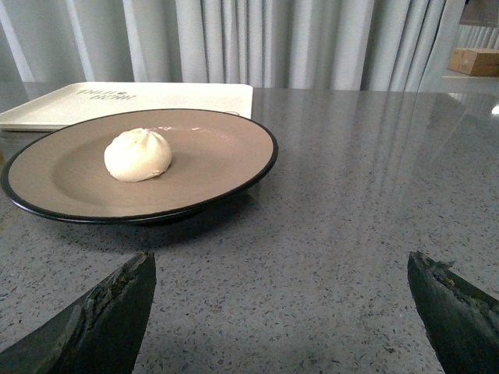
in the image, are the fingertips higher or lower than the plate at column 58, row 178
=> lower
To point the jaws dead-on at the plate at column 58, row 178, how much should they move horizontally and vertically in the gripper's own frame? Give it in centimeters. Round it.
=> 17 cm to the left, then 5 cm down
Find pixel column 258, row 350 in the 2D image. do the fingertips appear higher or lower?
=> higher
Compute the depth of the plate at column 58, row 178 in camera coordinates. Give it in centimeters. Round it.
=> 26 cm
